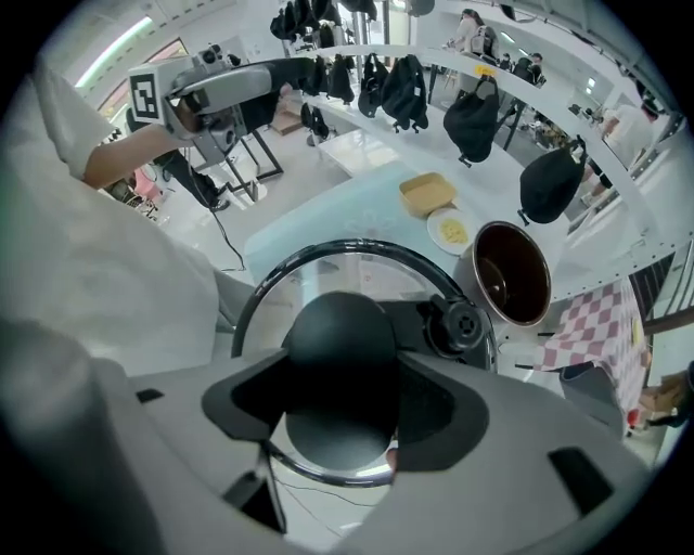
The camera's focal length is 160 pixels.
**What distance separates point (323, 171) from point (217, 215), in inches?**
47.6 in

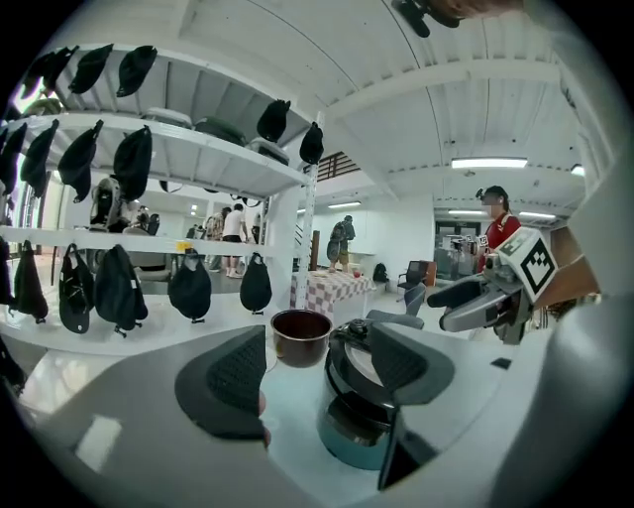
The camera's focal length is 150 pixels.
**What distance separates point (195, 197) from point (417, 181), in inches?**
275.0 in

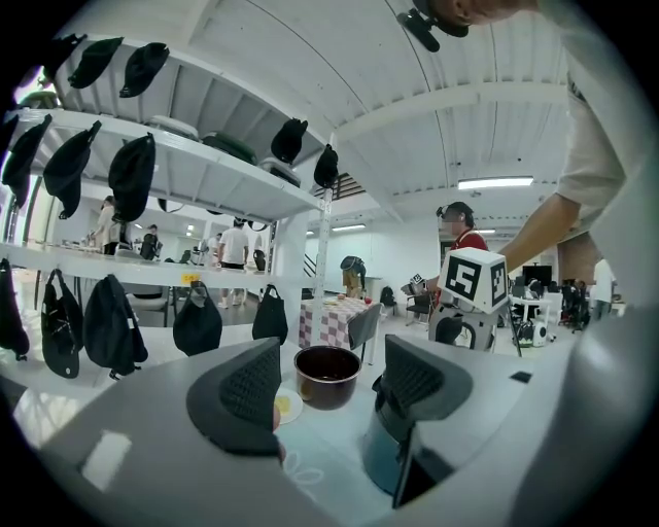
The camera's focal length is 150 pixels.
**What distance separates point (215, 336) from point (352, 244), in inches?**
189.5 in

